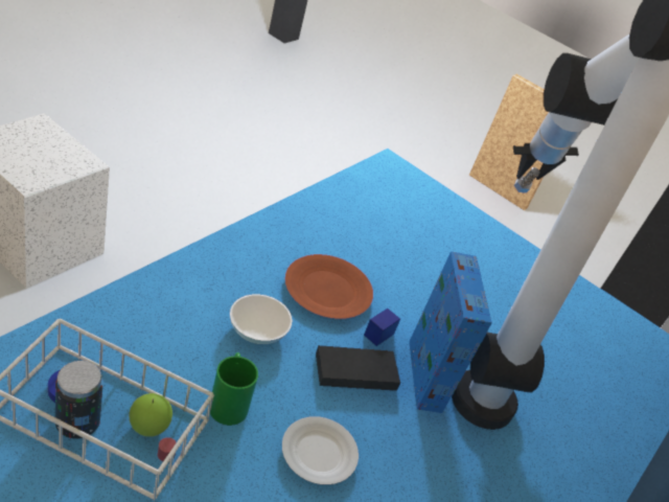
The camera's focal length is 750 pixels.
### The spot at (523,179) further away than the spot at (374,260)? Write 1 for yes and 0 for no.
0

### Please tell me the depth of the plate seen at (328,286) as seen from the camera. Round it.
6 feet

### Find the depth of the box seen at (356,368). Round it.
5 feet

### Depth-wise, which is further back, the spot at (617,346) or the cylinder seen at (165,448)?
The spot at (617,346)

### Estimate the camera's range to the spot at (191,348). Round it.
5 feet

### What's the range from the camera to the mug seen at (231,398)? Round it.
4 feet

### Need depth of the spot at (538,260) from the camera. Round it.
4 feet

